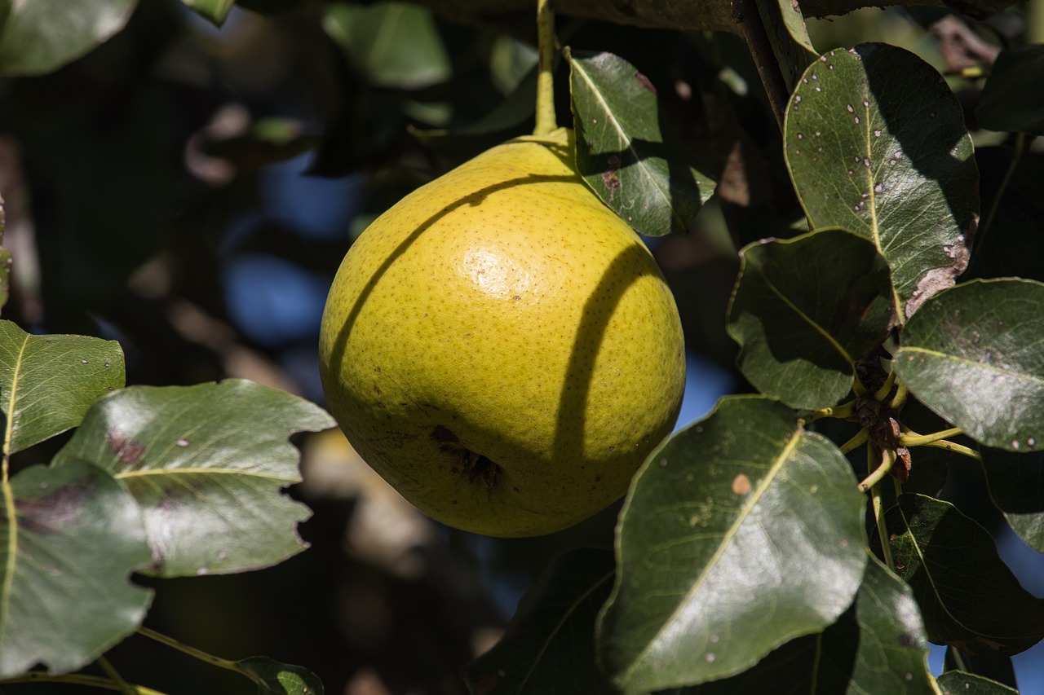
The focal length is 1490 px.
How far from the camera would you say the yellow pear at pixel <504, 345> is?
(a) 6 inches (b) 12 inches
(b) 12 inches
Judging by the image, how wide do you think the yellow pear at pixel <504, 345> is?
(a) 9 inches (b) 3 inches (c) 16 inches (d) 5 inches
(b) 3 inches
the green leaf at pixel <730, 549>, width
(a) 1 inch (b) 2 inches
(b) 2 inches
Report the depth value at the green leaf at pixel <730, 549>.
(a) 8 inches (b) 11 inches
(b) 11 inches
